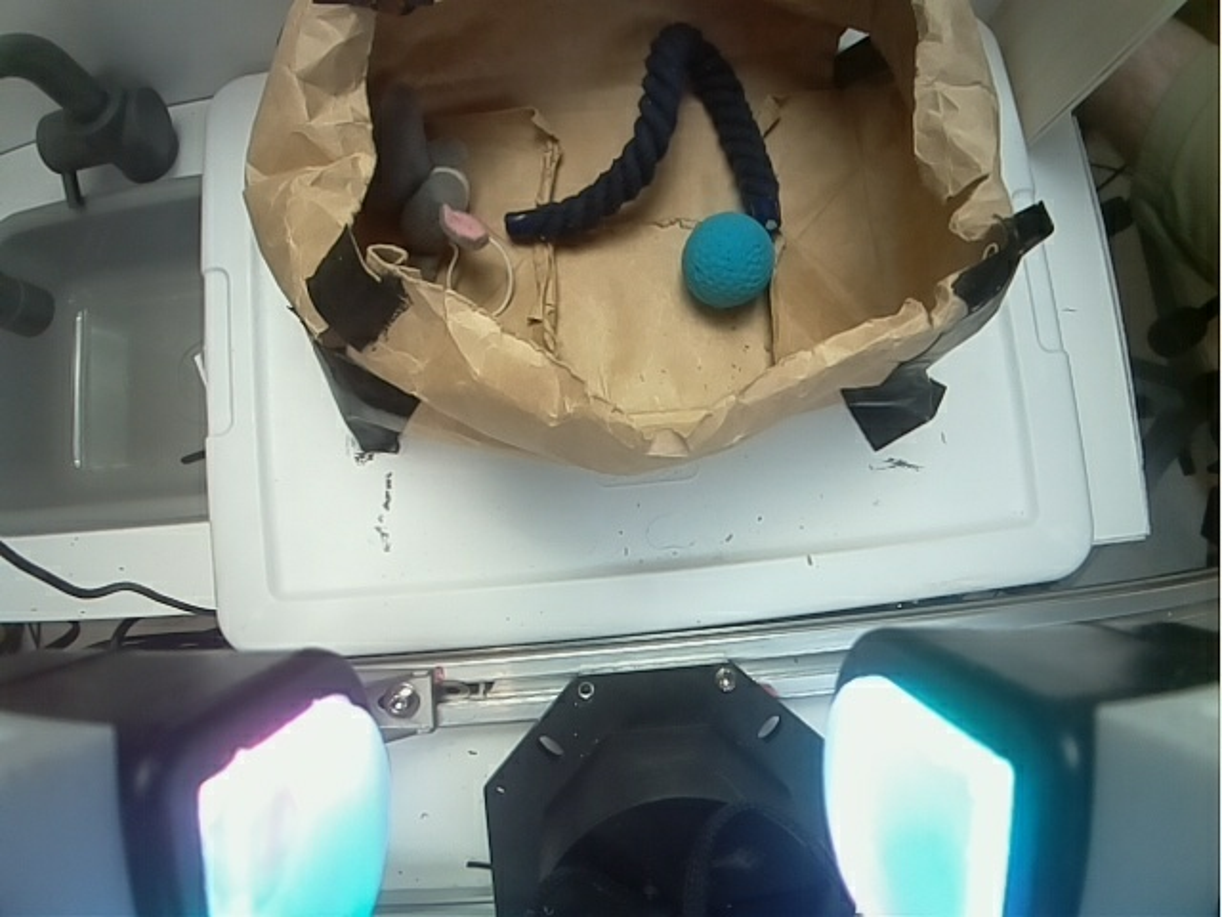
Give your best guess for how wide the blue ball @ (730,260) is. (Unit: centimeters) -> Something like 3.9 cm.
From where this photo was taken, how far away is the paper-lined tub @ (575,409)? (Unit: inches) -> Close to 6.3 in.
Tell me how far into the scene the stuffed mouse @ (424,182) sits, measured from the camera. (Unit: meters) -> Roughly 0.268 m from the viewpoint.
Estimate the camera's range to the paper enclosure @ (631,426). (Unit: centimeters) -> About 15.8 cm from the camera.
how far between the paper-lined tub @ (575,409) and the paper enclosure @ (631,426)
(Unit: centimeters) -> Close to 1.5 cm.
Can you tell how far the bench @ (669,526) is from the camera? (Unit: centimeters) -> Approximately 28.6 cm.
